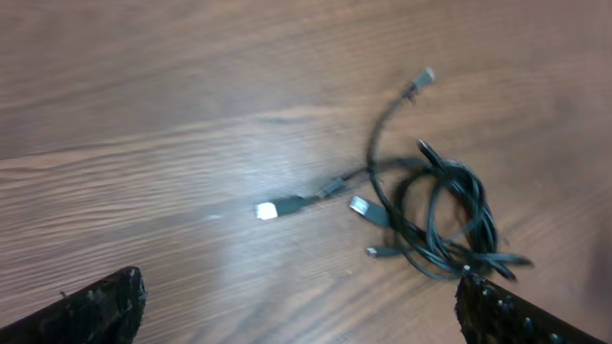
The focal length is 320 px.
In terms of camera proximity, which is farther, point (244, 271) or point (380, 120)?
point (380, 120)

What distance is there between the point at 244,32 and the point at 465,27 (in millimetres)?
273

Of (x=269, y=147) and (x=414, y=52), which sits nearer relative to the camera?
(x=269, y=147)

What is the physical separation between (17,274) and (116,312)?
8.40 inches

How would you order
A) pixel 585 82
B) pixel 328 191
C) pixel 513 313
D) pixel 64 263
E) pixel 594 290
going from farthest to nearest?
pixel 585 82 > pixel 594 290 > pixel 328 191 > pixel 64 263 > pixel 513 313

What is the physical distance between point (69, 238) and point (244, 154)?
0.145m

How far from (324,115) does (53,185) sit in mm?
231

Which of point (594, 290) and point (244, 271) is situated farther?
point (594, 290)

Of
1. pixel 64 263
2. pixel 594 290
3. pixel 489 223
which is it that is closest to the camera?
pixel 64 263

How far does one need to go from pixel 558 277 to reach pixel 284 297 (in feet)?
1.011

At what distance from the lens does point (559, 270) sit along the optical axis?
355mm

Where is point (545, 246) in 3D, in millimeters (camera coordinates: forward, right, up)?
(357, 267, -83)

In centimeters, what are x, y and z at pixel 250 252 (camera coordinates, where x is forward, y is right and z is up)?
(27.0, -4.7, -6.7)

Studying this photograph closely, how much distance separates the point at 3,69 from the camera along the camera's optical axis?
0.818ft

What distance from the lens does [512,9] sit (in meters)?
0.429

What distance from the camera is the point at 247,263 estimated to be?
0.875 ft

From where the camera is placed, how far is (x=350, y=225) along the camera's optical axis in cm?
29.9

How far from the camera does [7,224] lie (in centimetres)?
22.8

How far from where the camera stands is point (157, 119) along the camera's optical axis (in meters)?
0.272

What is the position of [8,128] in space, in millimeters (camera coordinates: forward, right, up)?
(241, -224, 33)

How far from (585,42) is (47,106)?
2.123 ft

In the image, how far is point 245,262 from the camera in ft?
0.874

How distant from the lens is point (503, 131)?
0.376 metres
